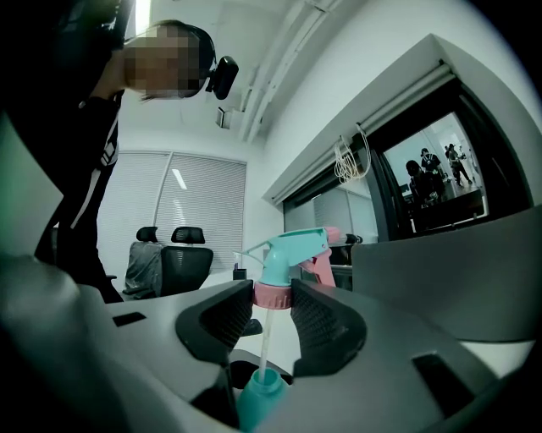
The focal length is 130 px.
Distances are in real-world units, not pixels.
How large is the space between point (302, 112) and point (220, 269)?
1.918m

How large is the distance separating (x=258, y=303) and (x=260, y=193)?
183.6 centimetres

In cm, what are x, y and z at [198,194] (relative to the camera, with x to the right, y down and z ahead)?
(-97.3, -30.9, 155.3)

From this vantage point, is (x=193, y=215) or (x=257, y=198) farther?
(x=257, y=198)

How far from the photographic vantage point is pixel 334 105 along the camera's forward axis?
0.611 meters

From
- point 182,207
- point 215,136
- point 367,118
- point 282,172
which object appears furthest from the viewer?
point 215,136

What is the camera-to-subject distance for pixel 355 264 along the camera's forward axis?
0.361 meters

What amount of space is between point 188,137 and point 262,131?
4.265 ft

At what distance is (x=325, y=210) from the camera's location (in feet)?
6.225

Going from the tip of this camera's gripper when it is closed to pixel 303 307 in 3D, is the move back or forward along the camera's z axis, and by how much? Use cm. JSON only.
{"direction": "back", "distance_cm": 2.9}

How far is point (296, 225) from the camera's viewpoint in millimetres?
1860

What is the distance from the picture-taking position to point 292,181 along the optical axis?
4.513ft

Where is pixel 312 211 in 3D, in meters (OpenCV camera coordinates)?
(0.645, -0.112, 1.954)

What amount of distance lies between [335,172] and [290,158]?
1.619 feet

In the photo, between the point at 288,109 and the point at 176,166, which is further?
the point at 176,166

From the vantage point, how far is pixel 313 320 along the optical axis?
65 mm

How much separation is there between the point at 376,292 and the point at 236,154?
2.187m

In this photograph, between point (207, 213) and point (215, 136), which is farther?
point (215, 136)

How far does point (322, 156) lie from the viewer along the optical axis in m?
0.946

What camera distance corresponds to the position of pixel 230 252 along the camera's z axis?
1559 millimetres

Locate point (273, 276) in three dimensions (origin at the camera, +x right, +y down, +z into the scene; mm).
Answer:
(1, 47, 97)

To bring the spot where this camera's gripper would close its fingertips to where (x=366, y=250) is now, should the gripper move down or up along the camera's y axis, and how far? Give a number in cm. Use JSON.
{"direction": "down", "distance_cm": 4.6}

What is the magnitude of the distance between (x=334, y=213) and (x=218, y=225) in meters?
1.746

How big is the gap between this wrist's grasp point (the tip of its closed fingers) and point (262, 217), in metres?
1.699

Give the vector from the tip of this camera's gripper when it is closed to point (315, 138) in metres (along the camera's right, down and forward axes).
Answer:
(0.320, -0.627, 0.699)

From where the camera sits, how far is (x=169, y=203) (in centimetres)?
138.6

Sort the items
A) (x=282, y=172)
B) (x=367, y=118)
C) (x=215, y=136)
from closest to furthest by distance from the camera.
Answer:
1. (x=367, y=118)
2. (x=282, y=172)
3. (x=215, y=136)
